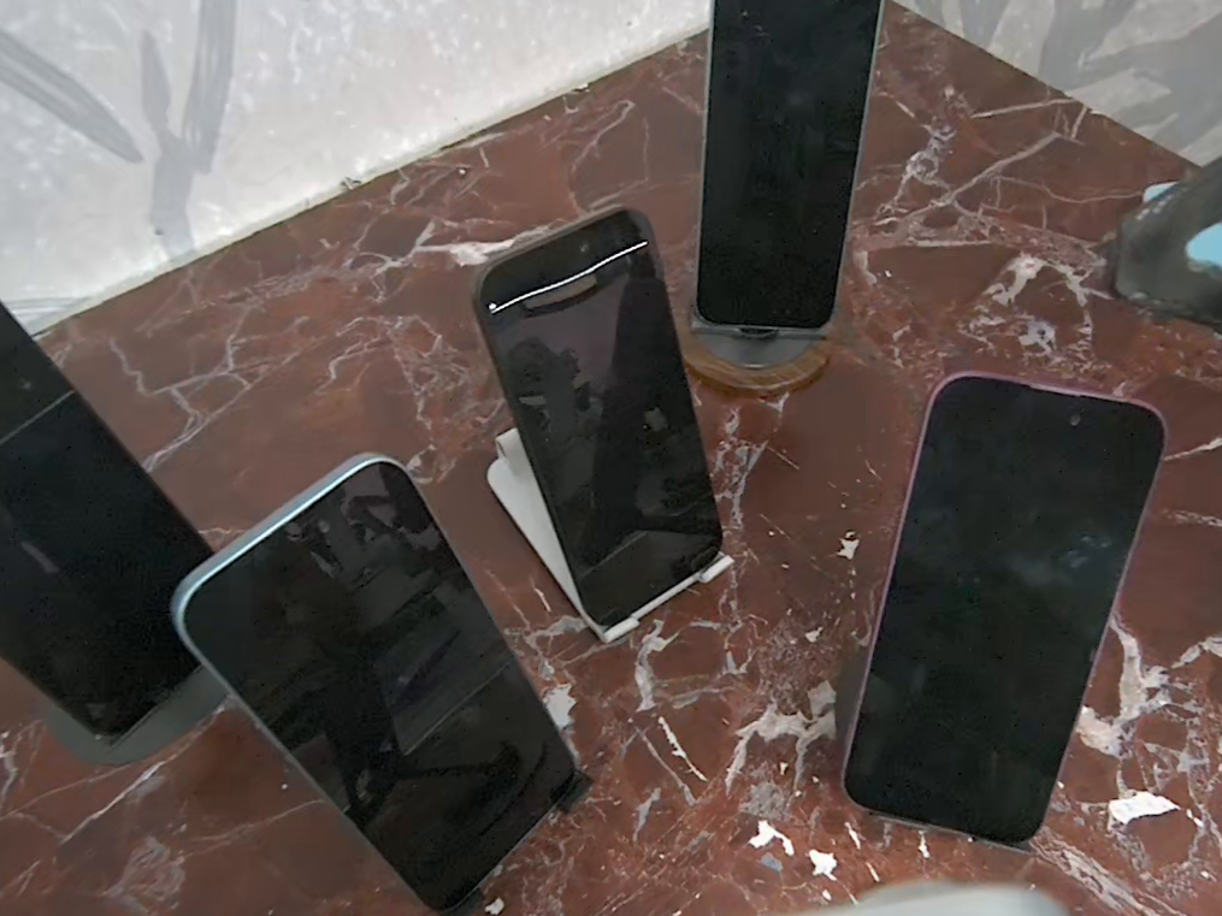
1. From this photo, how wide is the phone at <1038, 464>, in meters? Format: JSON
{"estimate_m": 0.069}
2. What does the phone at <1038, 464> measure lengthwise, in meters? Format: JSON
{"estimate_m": 0.144}
